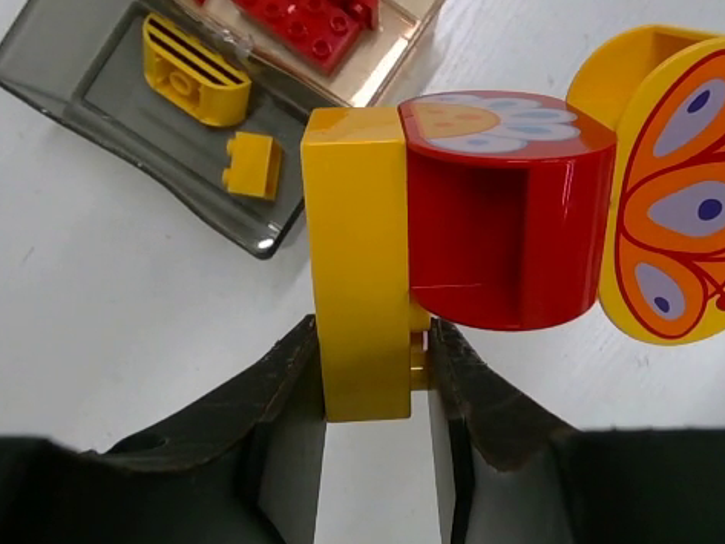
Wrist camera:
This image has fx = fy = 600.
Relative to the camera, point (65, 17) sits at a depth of 11.8 in.
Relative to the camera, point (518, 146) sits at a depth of 3.9 in.
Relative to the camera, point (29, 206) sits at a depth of 13.9 in.
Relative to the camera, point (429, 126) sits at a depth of 4.5 in.
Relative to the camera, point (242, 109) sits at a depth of 12.9 in.
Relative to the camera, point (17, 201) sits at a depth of 13.9 in.
